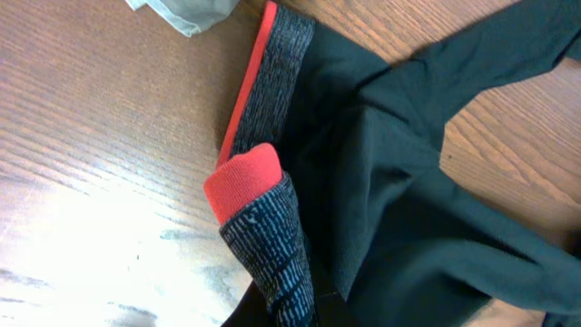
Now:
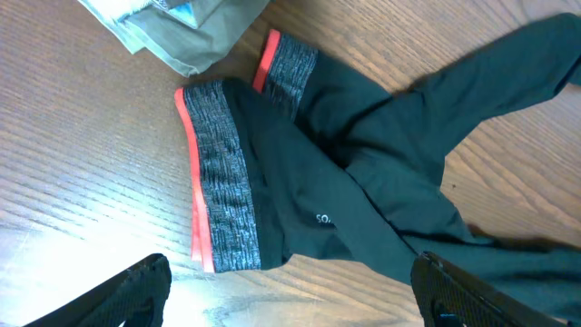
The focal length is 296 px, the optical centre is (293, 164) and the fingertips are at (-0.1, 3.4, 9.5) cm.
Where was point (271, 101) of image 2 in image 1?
[270, 73]
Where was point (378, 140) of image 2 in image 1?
[378, 106]
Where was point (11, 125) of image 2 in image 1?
[13, 78]
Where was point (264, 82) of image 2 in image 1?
[263, 53]
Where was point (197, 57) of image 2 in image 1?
[199, 15]
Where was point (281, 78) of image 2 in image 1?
[280, 50]
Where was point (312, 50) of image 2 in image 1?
[309, 21]
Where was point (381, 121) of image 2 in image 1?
[383, 87]
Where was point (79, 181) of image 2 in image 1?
[82, 136]
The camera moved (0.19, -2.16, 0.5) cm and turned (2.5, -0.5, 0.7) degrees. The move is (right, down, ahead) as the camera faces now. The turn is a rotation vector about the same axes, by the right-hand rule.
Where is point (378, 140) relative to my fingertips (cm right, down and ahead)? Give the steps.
Same point in image 1: (378, 106)
Lens distortion: small
With the camera's turn undone = (378, 106) rotated by (-2.5, 0.5, -0.7) degrees = (380, 118)
Shift in y = 118 − 140 = -22 px
Pixels from centre = 118 − 164 = -46 px
Depth = (focal length × move down − pixels from centre × move ahead) / shift = (296 × (-2.16) − (-46) × 0.5) / (-22) = (-639.36 − (-23)) / (-22) = -616.36 / (-22) = 28.0 cm
Right of the camera = (x − centre x) × depth / focal length = (378 − 293) × 28.0 / 296 = 8.0 cm
Down from the camera = (y − centre y) × depth / focal length = (140 − 164) × 28.0 / 296 = -2.3 cm
From the fingertips = (right, down, depth) − fingertips = (8.0, -2.3, 28.0) − (-0.1, 3.4, 9.5) = (8.1, -5.7, 18.5) cm
Would the fingertips close on that exact spot? no
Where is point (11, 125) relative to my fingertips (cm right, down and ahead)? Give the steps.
Same point in image 1: (13, 78)
Lens distortion: small
With the camera's turn undone = (13, 78) rotated by (-2.5, 0.5, -0.7) degrees = (20, 96)
Shift in y = 96 − 125 = -29 px
Pixels from centre = 96 − 164 = -68 px
Depth = (focal length × move down − pixels from centre × move ahead) / shift = (296 × (-2.16) − (-68) × 0.5) / (-29) = (-639.36 − (-34)) / (-29) = -605.36 / (-29) = 20.9 cm
Right of the camera ≈ -20.2 cm
Down from the camera ≈ -2.7 cm
From the fingertips = (right, down, depth) − fingertips = (-20.2, -2.7, 20.9) − (-0.1, 3.4, 9.5) = (-20.1, -6.1, 11.4) cm
Would the fingertips close on that exact spot? no
